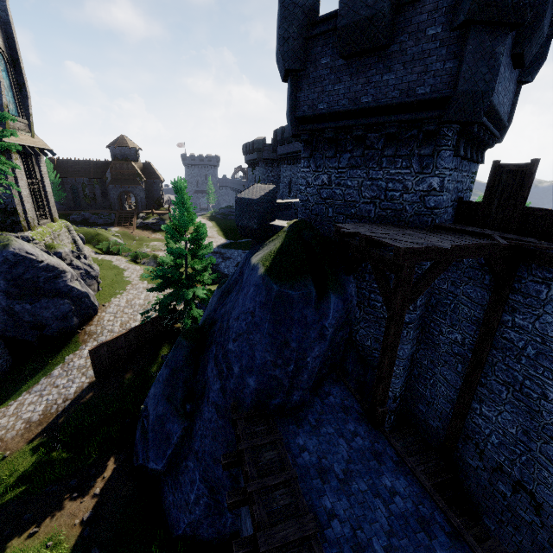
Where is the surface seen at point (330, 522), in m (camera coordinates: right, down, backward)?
(1.07, 4.89, -5.50)

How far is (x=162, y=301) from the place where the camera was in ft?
53.8

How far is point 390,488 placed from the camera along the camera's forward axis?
6.12 m

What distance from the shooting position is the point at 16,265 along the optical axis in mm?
14984

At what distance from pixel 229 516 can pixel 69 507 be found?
6731 mm

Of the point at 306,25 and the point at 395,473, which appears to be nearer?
the point at 395,473

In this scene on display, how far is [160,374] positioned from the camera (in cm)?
1182

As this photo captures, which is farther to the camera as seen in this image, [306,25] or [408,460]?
[306,25]

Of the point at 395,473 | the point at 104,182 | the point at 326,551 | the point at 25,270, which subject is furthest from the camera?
the point at 104,182

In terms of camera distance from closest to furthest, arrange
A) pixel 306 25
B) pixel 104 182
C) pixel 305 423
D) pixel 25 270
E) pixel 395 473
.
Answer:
pixel 395 473 → pixel 305 423 → pixel 306 25 → pixel 25 270 → pixel 104 182

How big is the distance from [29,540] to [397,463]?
12.9 metres

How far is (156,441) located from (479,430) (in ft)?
37.1

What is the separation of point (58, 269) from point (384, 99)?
19.2 metres

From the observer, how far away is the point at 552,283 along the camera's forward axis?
6383mm

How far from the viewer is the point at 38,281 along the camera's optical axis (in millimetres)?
16062

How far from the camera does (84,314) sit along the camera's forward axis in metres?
19.0

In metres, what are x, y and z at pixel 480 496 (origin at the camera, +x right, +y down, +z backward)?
(6.26, 6.74, -8.47)

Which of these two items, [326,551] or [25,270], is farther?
[25,270]

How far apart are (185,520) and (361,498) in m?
7.06

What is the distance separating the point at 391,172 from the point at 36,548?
17.1 meters

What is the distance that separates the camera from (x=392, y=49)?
281 inches

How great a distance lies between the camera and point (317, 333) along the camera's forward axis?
766 cm

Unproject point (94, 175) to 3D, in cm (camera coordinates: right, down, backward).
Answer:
(-3509, -1942, -5334)
